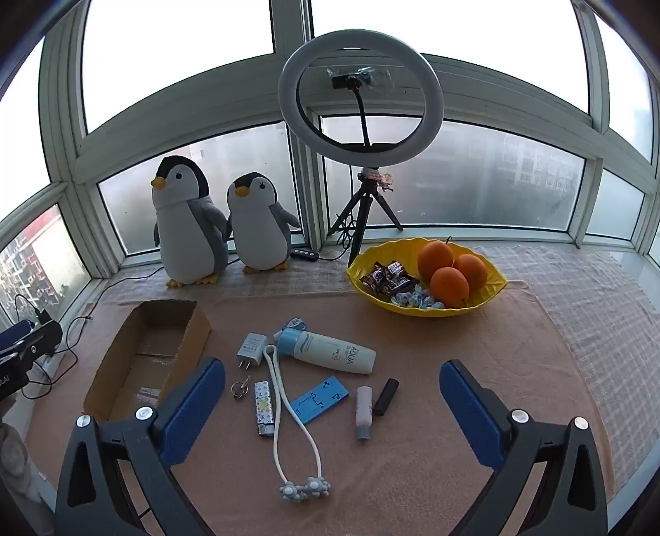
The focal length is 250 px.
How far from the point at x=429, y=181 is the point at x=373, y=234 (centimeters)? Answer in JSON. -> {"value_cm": 19.5}
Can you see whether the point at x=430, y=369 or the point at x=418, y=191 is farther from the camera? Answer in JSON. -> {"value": "point at x=418, y=191"}
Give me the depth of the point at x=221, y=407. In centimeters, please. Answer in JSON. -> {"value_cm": 31.1}
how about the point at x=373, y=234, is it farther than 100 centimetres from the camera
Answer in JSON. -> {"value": false}
